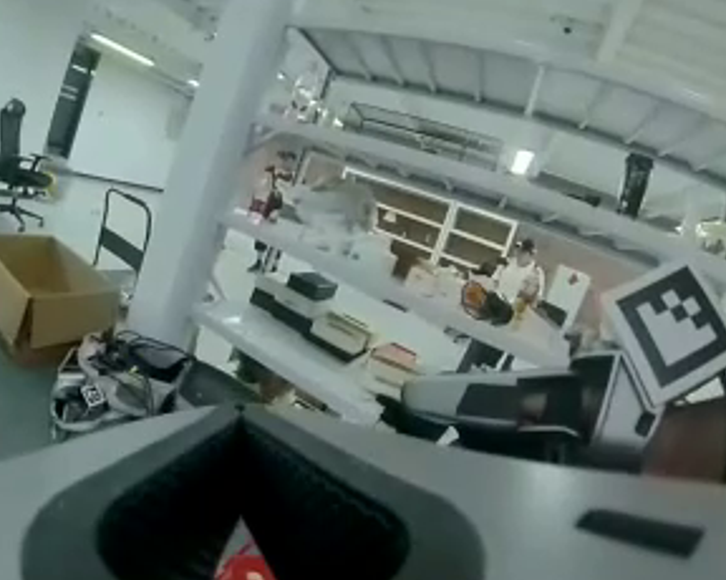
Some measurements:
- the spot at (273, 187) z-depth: 5 ft
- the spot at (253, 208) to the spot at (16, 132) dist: 10 ft
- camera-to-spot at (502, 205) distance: 5 ft
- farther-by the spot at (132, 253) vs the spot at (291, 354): 2 ft
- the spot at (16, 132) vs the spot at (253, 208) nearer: the spot at (253, 208)
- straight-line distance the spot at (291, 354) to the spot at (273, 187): 2 ft
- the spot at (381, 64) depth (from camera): 5 ft
